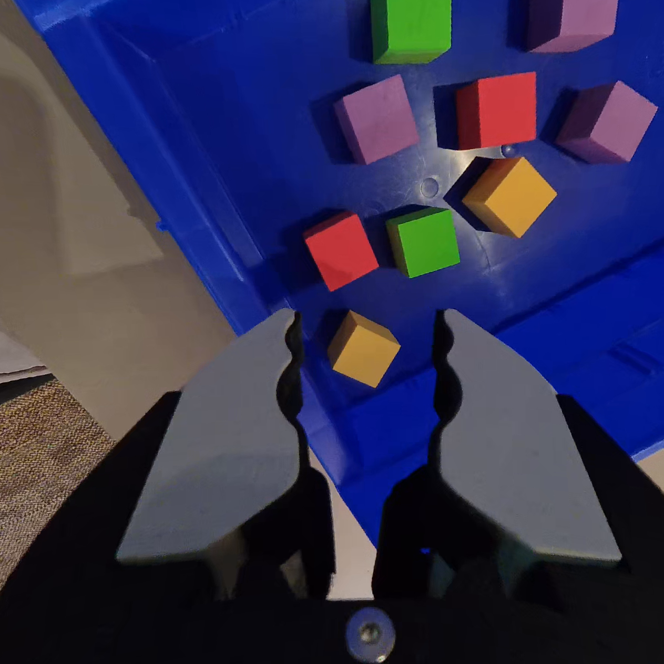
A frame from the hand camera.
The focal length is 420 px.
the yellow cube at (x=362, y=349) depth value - 7.9in
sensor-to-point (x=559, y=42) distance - 6.9in
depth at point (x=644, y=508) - 2.5in
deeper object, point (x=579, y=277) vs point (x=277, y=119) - Point (x=579, y=277)
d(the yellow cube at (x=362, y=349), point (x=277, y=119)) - 4.2in
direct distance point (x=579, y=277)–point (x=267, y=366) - 8.1in
